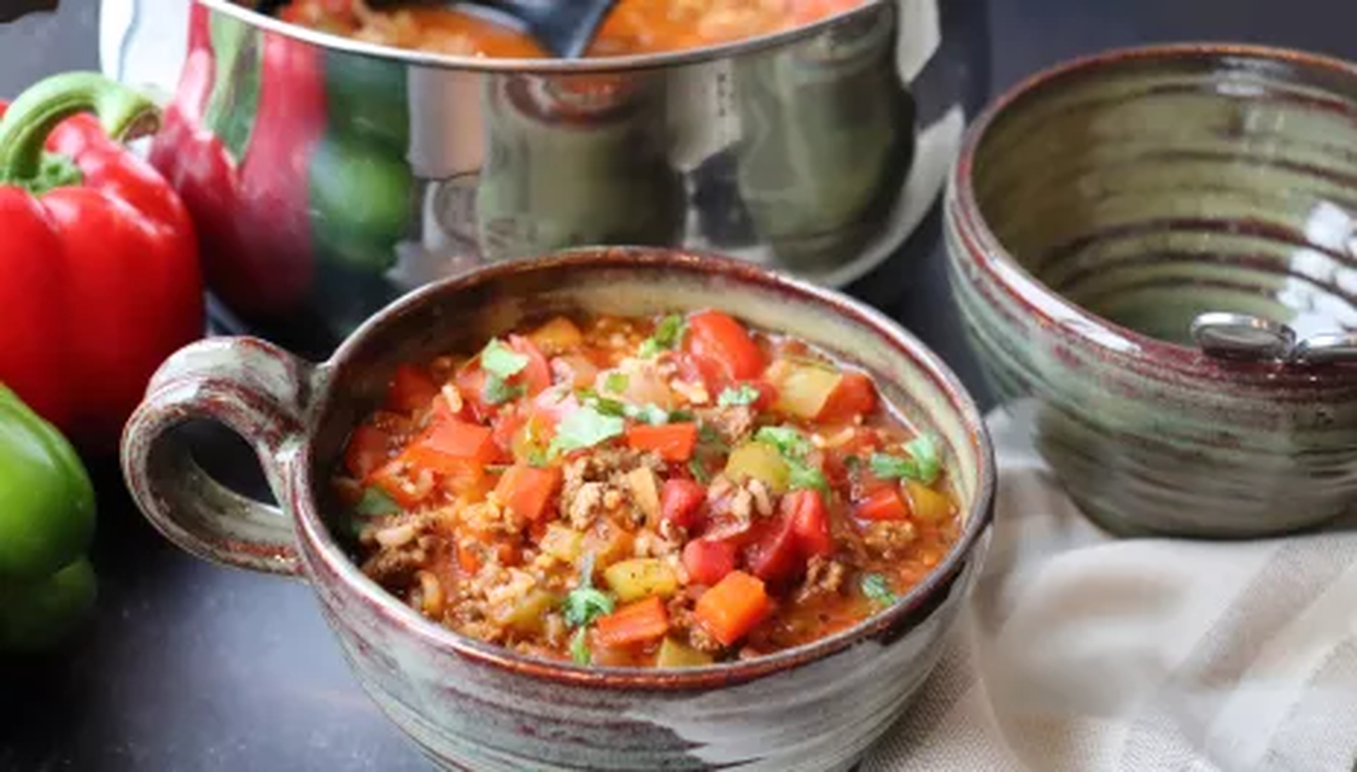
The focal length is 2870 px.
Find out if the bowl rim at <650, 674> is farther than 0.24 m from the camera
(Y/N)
Y.
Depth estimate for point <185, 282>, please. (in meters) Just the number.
0.67
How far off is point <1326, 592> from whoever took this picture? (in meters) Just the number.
0.62
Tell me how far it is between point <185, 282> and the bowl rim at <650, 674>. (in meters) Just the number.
0.21
